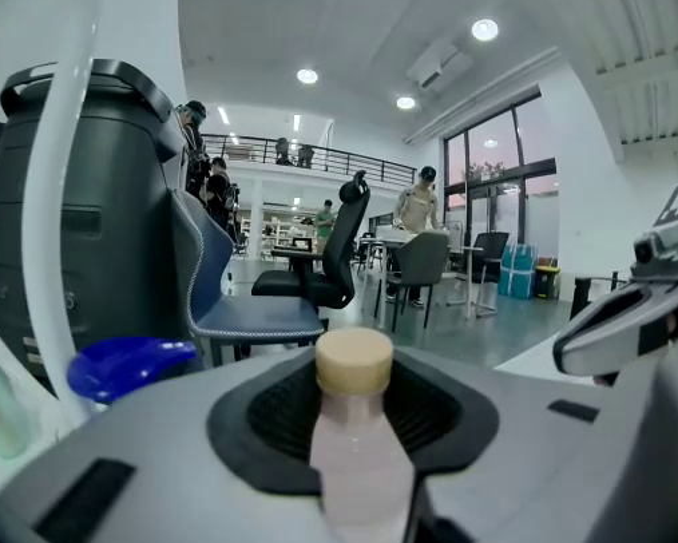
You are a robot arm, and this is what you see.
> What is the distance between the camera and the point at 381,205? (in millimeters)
From where the picture was taken, the point at 381,205 is about 5847mm away.
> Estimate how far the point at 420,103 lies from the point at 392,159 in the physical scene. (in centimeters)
The distance of the point at 392,159 from the point at 420,103 is about 187cm.
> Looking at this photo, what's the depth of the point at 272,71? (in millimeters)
From the lens, the point at 272,71 is about 3459mm away.
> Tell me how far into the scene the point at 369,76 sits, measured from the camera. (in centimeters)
Along the camera's viewing axis, the point at 369,76 is 364cm out.
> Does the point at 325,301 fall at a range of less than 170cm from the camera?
yes
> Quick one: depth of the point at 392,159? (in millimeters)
From the viewpoint of this photo, the point at 392,159 is 5618mm away.
